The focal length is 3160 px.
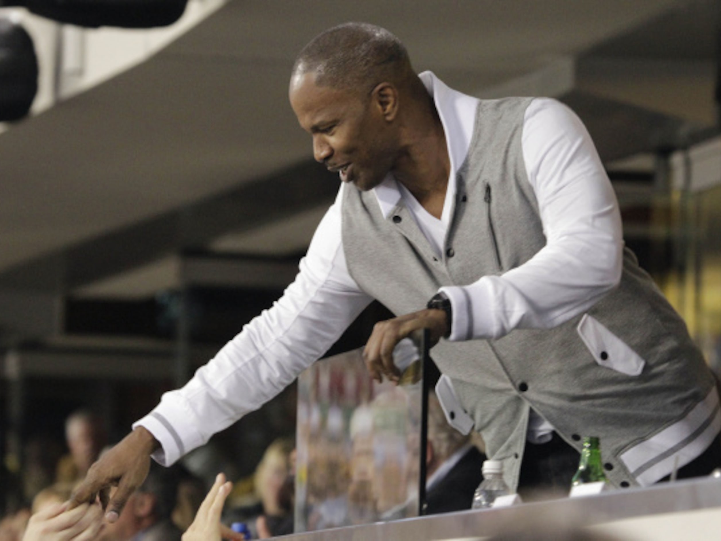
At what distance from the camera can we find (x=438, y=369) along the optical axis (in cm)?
573

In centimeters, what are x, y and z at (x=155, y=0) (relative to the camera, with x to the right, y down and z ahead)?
(-72, -95, 1110)

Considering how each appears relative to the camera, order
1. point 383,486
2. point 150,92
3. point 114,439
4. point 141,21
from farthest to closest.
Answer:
point 114,439
point 150,92
point 141,21
point 383,486

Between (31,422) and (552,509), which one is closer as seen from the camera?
(552,509)

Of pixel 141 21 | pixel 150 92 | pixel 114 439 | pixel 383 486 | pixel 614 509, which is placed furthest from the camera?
pixel 114 439

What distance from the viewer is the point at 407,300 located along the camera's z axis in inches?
229

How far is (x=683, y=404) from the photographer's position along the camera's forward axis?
18.2 ft

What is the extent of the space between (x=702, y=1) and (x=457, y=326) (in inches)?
275

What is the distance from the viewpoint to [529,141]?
17.1ft

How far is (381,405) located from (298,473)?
112cm

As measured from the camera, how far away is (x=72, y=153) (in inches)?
671

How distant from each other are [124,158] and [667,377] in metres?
11.9

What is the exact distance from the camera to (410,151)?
18.2 ft

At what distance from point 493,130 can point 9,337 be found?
25.2m

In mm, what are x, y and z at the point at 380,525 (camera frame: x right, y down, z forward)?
(30, 373, 4625)

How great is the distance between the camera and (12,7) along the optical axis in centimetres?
1205

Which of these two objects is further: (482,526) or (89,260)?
(89,260)

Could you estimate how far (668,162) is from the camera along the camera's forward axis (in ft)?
48.9

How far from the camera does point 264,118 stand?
50.1 ft

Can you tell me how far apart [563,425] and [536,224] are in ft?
1.29

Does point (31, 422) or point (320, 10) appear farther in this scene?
point (31, 422)

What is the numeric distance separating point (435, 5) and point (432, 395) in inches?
255

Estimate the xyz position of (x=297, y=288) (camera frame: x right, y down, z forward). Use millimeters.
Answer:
(-123, 35, 6152)
